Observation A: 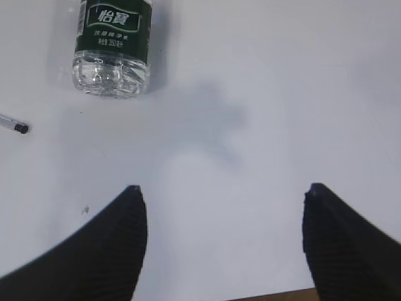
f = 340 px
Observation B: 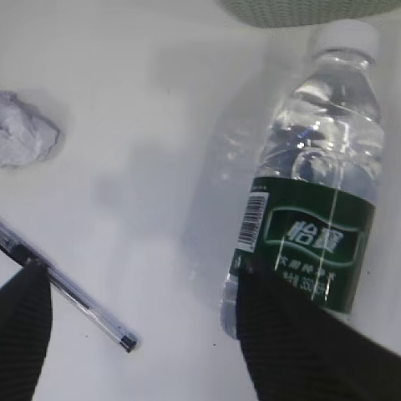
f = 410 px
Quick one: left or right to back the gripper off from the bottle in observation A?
right

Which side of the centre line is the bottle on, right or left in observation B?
right

